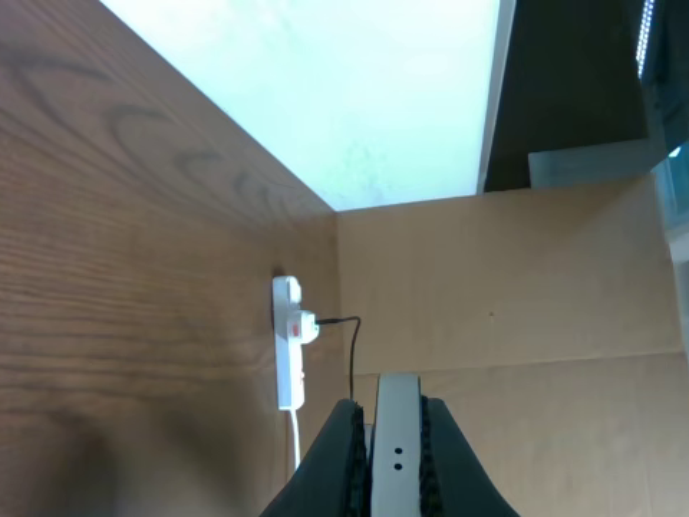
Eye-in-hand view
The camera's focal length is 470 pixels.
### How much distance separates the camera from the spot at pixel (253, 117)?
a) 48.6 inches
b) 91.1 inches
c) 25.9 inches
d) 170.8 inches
c)

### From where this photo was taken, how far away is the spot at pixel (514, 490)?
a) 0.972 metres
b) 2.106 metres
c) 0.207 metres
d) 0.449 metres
a)

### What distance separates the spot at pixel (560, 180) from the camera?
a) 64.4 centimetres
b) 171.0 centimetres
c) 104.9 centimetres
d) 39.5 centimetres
c)

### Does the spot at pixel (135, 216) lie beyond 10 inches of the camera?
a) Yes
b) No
a)

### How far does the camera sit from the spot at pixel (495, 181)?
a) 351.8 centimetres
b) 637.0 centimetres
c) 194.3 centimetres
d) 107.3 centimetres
d)

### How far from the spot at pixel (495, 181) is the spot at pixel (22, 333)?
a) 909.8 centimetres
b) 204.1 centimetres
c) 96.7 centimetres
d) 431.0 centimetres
c)

